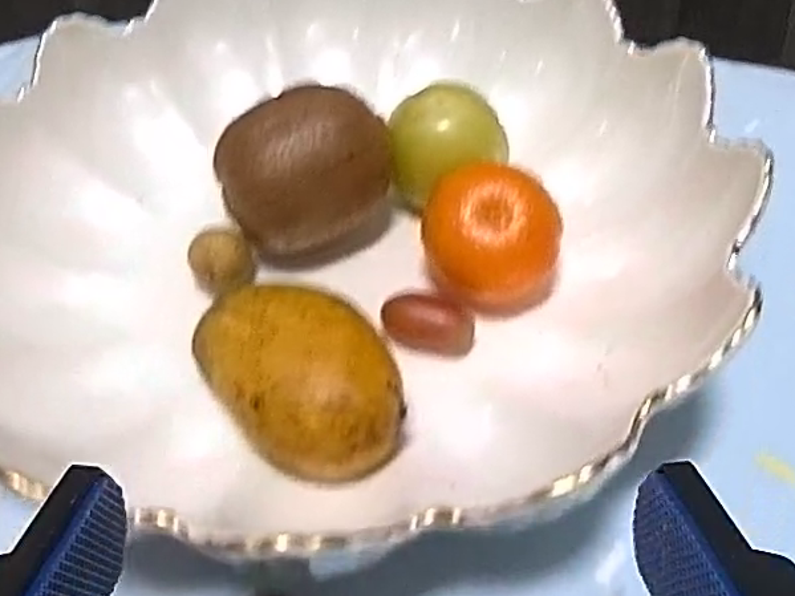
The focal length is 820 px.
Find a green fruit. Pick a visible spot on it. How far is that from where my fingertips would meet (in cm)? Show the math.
Where the fingertips would meet: at (388, 482), depth ≈ 12.9 cm
Green fruit: at (443, 126), depth ≈ 29.0 cm
Ahead = object depth − fingertip depth = 29.0 − 12.9 = 16.1 cm
Right of the fingertips ≈ 2.1 cm
Down from the fingertips ≈ -8.3 cm
Total distance = √(ahead² + right² + down²) = √(16.1² + 2.1² + (-8.3)²) = 18.2 cm
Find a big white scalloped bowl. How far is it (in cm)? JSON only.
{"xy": [45, 270], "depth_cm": 28.7}
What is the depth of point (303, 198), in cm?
27.4
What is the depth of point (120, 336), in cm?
27.7
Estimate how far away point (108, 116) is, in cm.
33.1
